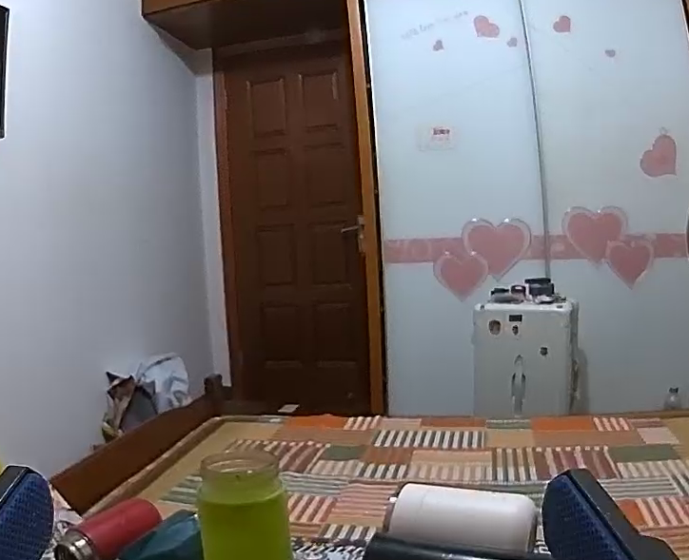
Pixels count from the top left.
Question: Find the depth of the spot at pixel (x=166, y=558). Answer in m. No need to be exact. Digits only.
Answer: 0.5

Question: Distance between the spot at pixel (x=159, y=280) and the spot at pixel (x=54, y=242) please
Answer in m. No need to be exact. Digits only.
Answer: 0.8

Question: Distance from camera to the spot at pixel (x=54, y=242): does it exceed 1 meter? Answer yes or no.
Answer: yes

Question: Next: the spot at pixel (x=323, y=395) or the spot at pixel (x=159, y=280), which is closer to the camera?
Answer: spot at pixel (x=159, y=280)

Question: the depth at the spot at pixel (x=84, y=131)? Answer in m. No need to be exact. Digits only.
Answer: 2.1

Question: Give me the range from the camera to the spot at pixel (x=608, y=112). Answer in m. No need to be exact. Digits only.
Answer: 2.2

Question: Camera-to-spot at pixel (x=94, y=331) range? Answer in m. No need to be exact. Digits only.
Answer: 2.1

